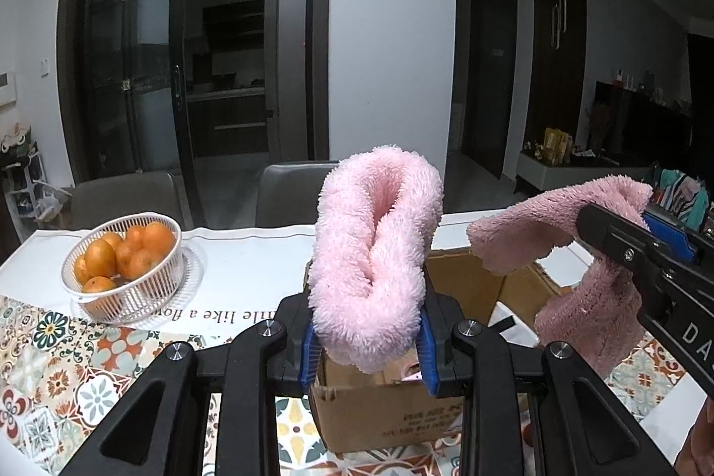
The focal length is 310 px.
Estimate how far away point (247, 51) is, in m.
2.997
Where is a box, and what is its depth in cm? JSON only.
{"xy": [359, 412], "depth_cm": 17.7}
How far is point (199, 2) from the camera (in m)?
2.564
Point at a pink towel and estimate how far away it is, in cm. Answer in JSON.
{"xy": [381, 197], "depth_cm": 11.7}
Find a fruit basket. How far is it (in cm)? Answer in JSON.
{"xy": [129, 302], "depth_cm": 33.7}
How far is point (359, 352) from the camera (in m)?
0.077
